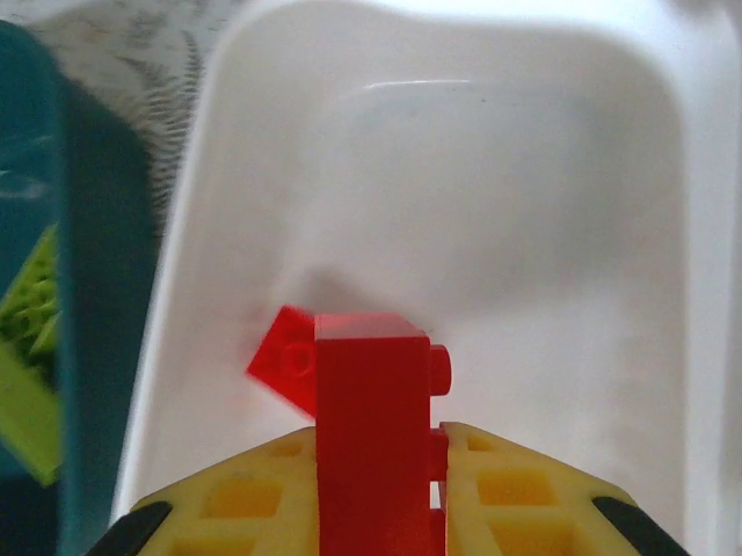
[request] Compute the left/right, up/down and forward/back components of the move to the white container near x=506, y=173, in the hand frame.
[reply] Roughly 0.054 metres to the right, 0.032 metres up and 0.117 metres forward.
